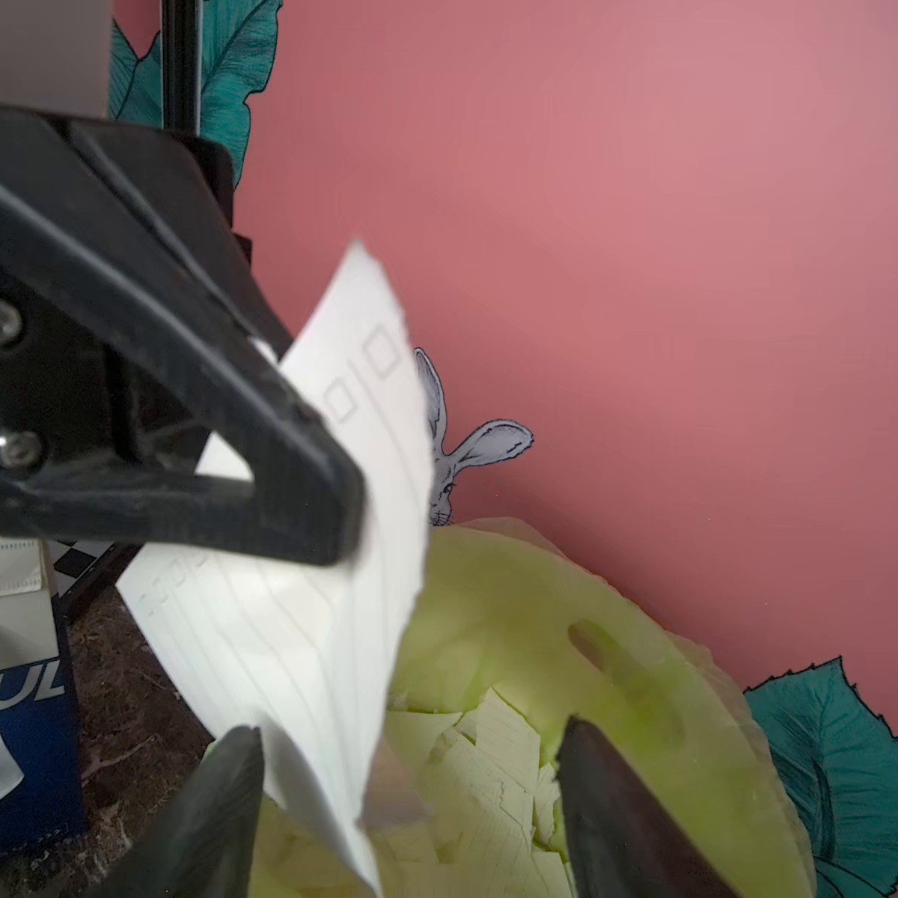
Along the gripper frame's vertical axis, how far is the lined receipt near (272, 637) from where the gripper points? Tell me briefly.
Should be 2.1 cm up.

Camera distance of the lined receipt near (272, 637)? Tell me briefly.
About 9.0 cm from the camera.

